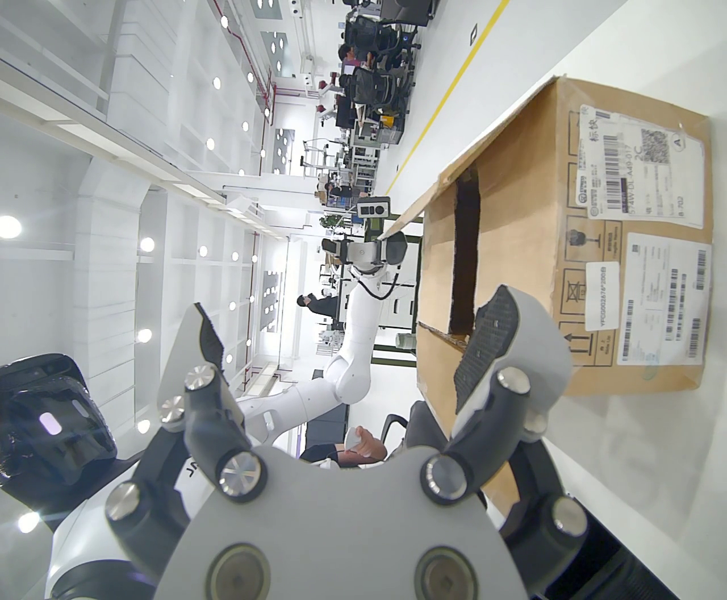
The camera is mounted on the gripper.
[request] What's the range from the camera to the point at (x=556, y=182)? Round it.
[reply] 18 centimetres
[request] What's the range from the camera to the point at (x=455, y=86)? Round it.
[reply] 226 centimetres
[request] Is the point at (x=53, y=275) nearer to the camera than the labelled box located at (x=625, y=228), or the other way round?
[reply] The labelled box located at (x=625, y=228)
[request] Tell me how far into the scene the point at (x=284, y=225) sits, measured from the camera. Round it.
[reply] 667 centimetres
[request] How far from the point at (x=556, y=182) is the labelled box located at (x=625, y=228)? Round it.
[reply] 6 centimetres
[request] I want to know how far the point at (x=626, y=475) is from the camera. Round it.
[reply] 25 centimetres
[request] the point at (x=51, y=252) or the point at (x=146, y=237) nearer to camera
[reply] The point at (x=51, y=252)
